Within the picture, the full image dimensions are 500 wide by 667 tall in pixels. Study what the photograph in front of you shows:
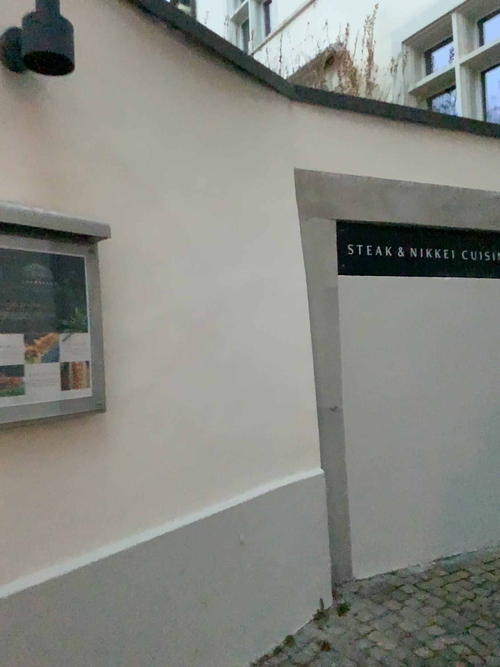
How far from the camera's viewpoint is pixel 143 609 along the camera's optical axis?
1.75 metres

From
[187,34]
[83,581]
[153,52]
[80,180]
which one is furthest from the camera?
[187,34]

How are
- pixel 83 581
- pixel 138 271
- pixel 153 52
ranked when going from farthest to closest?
pixel 153 52, pixel 138 271, pixel 83 581

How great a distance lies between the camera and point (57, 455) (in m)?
1.58

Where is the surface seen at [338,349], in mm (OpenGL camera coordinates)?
(459, -117, -2824)

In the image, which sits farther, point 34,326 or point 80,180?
point 80,180

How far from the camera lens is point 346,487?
9.20 ft

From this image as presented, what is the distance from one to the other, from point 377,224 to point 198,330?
1.41 metres

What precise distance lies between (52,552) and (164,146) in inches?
55.7

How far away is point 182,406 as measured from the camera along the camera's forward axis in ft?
6.54

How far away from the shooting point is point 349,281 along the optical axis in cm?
287

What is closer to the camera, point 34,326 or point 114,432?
point 34,326

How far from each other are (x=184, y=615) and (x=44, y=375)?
991 mm

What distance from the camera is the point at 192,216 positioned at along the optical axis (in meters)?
2.15

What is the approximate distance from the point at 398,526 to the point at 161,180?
216 centimetres

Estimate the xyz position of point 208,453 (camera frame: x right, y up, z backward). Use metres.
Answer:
(-0.15, -0.48, -2.08)

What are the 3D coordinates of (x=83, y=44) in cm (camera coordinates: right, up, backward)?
(-53, 89, -175)

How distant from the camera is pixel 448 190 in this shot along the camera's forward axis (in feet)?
10.4

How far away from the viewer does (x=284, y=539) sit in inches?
92.1

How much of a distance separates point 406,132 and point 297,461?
1.91 m

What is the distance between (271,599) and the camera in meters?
2.25

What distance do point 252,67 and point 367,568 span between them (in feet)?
8.21

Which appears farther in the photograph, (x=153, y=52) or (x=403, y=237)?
(x=403, y=237)
